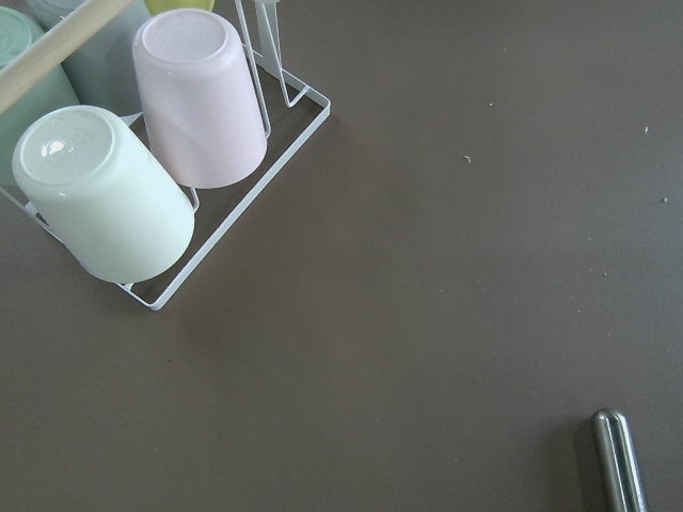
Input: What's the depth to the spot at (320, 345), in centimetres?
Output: 37.8 centimetres.
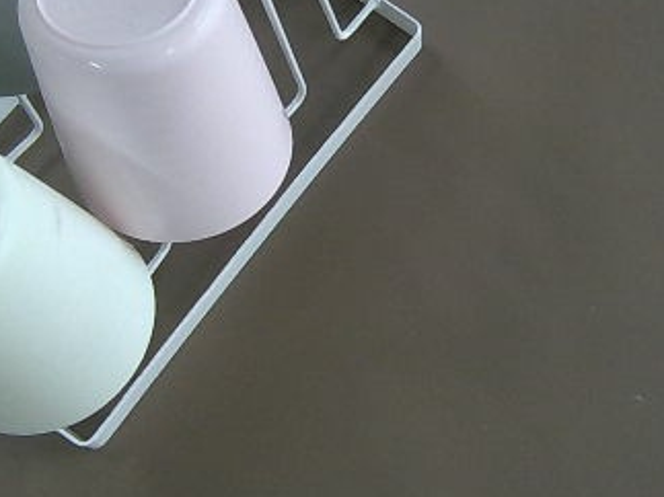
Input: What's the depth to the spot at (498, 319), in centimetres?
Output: 40.1 centimetres.
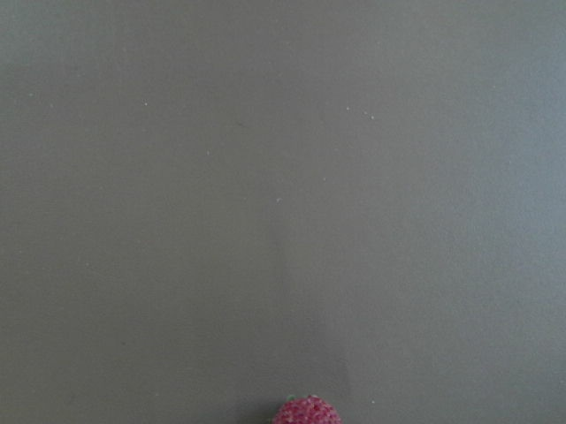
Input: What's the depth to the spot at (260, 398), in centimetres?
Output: 17.4 centimetres.
